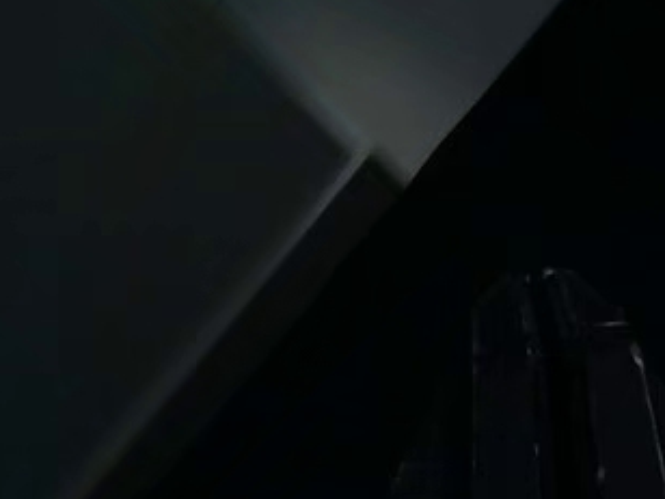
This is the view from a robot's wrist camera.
1. Work out how far point x=355, y=225 is from the camera's viewpoint.
Roughly 78.2 centimeters.
2. From the camera's viewpoint, is point x=331, y=33 closer in than point x=307, y=206?
no
3. Judge whether point x=253, y=305 lies more than 120 centimeters away from the camera.
no
4. What depth would a depth sensor at the camera report for point x=368, y=124?
Roughly 82.7 centimeters.
5. the camera and point x=486, y=96 less than 200 centimeters apart?
yes
6. How far is point x=540, y=20 from where the picture was taken?
Roughly 79.4 centimeters from the viewpoint.
7. How far is point x=486, y=96 away from point x=307, y=206?
Roughly 19.6 centimeters in a straight line.
8. How far is point x=540, y=20 to point x=368, y=124?
Around 18.7 centimeters, point to point.
